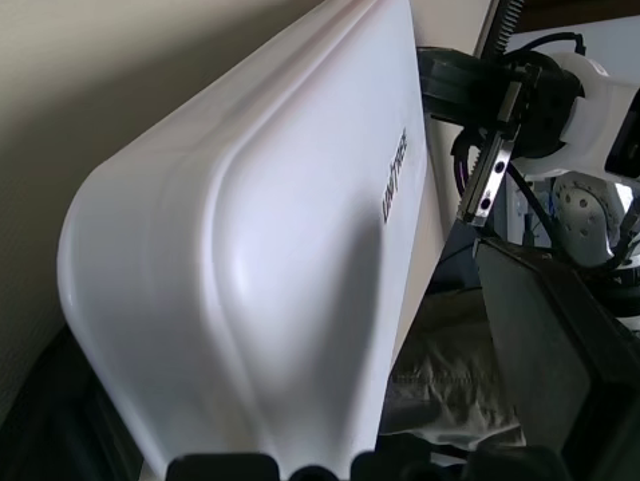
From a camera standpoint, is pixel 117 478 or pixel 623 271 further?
pixel 623 271

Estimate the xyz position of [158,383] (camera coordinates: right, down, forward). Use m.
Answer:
(-0.024, 0.021, 0.077)

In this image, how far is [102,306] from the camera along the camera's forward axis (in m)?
0.07

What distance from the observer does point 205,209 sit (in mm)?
70

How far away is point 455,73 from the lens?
0.26 m

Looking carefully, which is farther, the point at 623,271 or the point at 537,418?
the point at 623,271

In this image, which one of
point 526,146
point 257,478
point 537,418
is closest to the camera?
point 257,478

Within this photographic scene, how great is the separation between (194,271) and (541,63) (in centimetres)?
26.2

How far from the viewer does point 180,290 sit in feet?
0.23

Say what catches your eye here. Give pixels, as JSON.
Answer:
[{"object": "case", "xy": [257, 227]}]

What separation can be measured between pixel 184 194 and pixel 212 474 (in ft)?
0.12

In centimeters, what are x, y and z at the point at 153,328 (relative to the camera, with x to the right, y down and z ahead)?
(-2.3, 1.2, 7.2)

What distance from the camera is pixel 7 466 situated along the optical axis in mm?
67

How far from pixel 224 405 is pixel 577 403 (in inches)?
2.03

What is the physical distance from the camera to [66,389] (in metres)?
0.08

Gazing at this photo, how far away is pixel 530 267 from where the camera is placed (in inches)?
4.03

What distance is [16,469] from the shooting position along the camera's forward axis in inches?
2.62

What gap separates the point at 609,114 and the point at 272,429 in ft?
0.85
